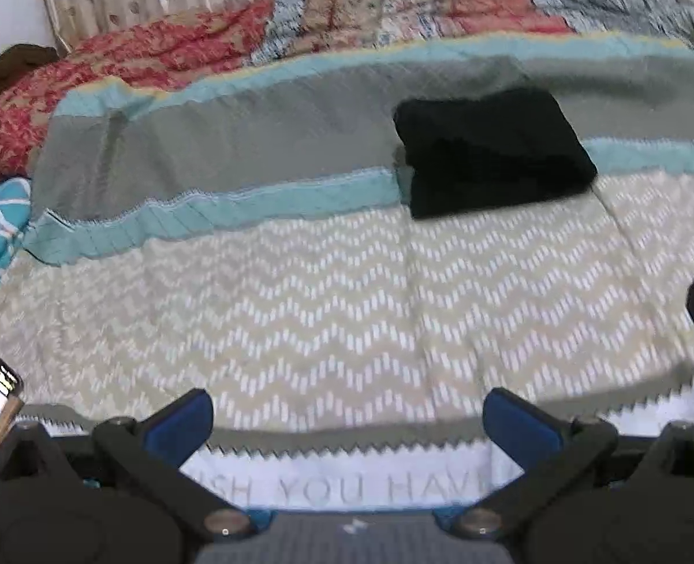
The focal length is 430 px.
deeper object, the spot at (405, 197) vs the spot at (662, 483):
spot at (405, 197)
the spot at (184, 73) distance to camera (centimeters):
83.1
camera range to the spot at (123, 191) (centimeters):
63.0
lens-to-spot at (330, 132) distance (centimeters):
62.6
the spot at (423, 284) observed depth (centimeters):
36.9
